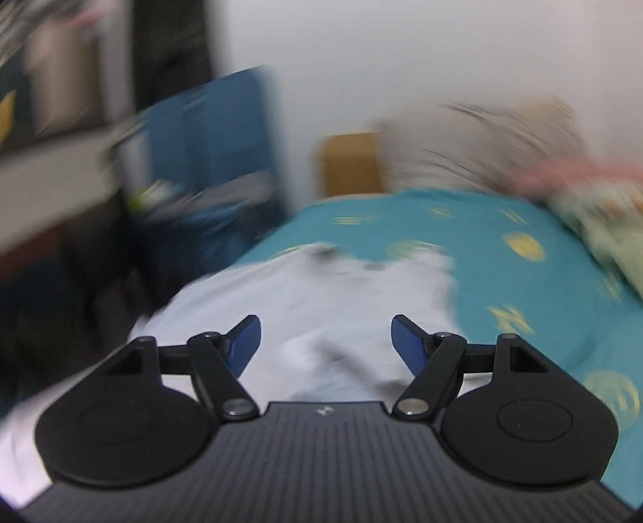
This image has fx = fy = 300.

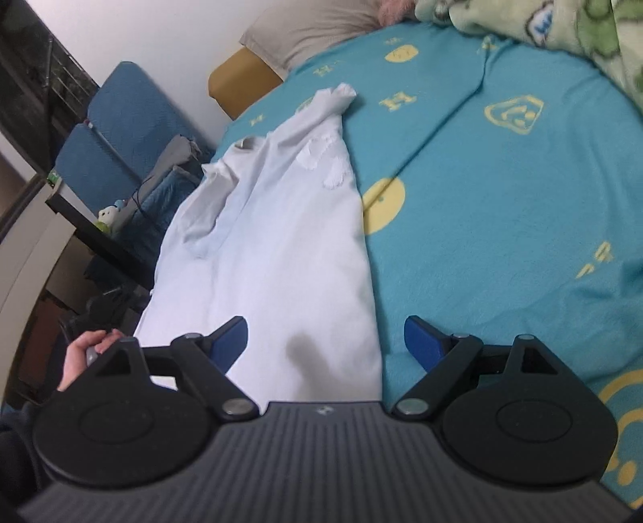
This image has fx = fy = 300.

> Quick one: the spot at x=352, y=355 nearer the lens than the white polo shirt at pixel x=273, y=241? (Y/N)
Y
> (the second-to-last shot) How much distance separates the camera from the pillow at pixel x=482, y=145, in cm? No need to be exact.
Around 69 cm
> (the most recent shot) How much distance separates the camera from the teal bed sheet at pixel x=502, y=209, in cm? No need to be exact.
Around 18 cm
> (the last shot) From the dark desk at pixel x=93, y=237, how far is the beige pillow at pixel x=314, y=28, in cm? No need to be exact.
Around 84 cm
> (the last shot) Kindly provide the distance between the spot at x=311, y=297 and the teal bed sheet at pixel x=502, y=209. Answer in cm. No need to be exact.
Around 14 cm
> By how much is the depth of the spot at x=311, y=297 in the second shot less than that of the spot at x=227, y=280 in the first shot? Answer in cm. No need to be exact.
20 cm
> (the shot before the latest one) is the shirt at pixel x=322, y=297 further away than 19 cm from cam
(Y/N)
Y
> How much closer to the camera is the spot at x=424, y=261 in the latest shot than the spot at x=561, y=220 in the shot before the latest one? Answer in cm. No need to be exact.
27 cm
